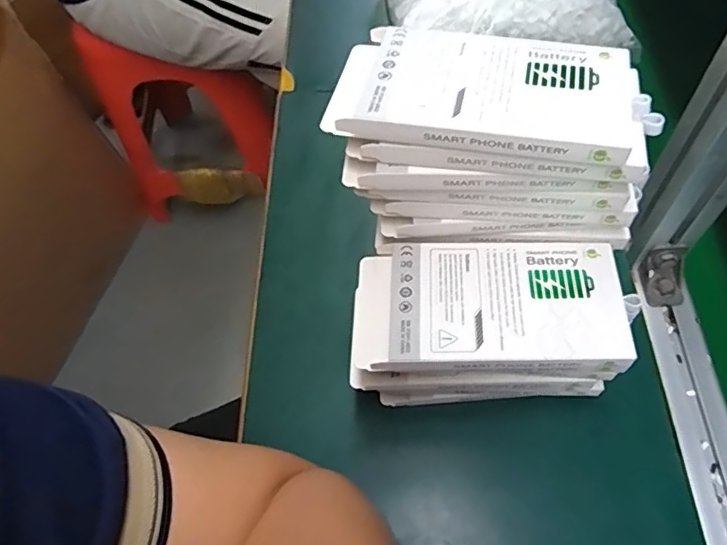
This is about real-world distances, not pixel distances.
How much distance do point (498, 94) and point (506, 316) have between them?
11.7 cm

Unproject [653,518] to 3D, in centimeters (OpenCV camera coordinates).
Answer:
(18.2, 15.5, 29.8)

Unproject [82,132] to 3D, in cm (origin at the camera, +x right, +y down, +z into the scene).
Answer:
(-54.6, -27.6, 115.3)

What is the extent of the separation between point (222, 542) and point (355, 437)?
0.15m

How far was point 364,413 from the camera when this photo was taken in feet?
1.19

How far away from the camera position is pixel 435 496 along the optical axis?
355 millimetres

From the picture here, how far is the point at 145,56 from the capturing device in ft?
3.19

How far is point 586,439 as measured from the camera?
0.34m

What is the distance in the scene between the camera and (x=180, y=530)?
218 millimetres

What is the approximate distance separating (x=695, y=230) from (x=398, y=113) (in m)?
0.24

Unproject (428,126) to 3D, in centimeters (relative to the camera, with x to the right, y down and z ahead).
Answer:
(3.2, -7.0, 25.3)

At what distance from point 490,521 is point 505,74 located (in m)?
0.28

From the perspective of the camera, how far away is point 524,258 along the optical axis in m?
0.30

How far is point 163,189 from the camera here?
1261mm

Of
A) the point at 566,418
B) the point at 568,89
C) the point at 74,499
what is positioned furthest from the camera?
the point at 566,418

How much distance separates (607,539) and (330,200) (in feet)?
1.07

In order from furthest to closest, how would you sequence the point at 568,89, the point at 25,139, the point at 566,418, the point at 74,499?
the point at 25,139 > the point at 566,418 > the point at 568,89 > the point at 74,499

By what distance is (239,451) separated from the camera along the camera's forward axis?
0.897 ft

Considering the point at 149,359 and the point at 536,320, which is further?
the point at 149,359

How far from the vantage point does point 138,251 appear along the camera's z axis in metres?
1.29

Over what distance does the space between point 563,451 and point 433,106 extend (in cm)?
24.2

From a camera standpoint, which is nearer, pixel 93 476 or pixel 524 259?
pixel 93 476

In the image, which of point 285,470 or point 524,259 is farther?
point 524,259
